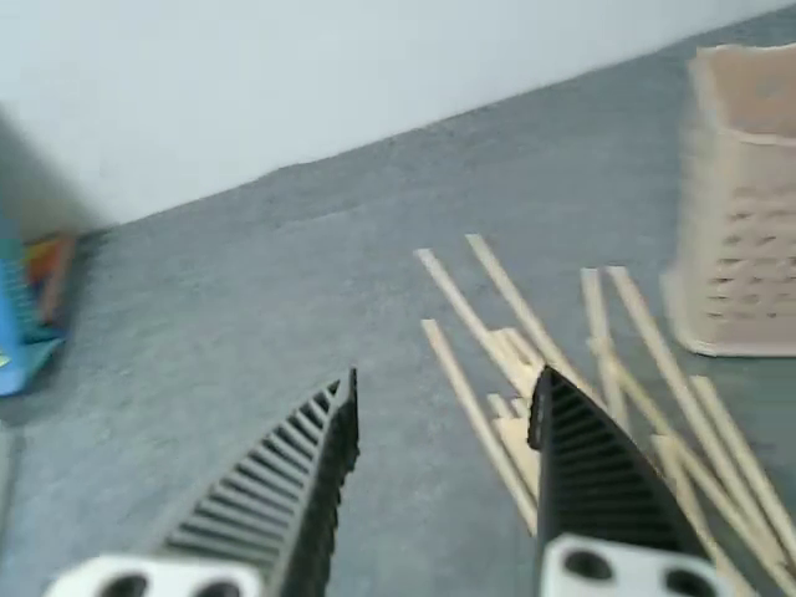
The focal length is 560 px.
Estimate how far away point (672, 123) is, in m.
0.49
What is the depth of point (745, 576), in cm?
27.2
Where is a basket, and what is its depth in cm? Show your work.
Position in the image: (730, 279)
Edges: (729, 46), (729, 353)
Apparent size = 353 − 46 = 307 px
Actual size ≈ 17.1 cm
Distance from the camera = focal length × actual size ÷ apparent size = 560 × 17.1 ÷ 307 = 31.2 cm
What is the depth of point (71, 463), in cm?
41.2
